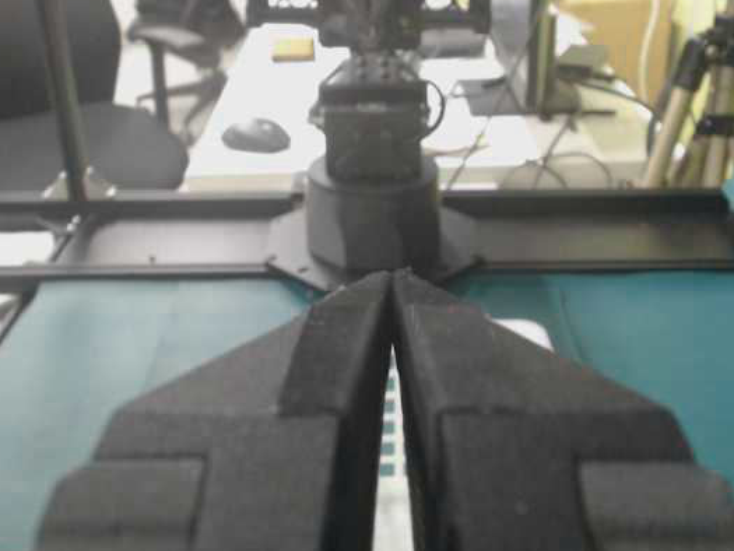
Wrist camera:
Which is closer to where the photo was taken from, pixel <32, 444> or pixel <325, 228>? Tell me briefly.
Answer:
Pixel <32, 444>, it seems.
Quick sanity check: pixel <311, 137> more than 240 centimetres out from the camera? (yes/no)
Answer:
No
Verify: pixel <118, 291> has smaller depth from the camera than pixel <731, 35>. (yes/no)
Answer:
Yes
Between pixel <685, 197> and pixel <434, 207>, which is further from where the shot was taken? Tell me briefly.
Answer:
My answer is pixel <685, 197>.
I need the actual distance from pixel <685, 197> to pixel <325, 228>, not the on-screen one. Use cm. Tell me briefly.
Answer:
Best guess: 40.4 centimetres.
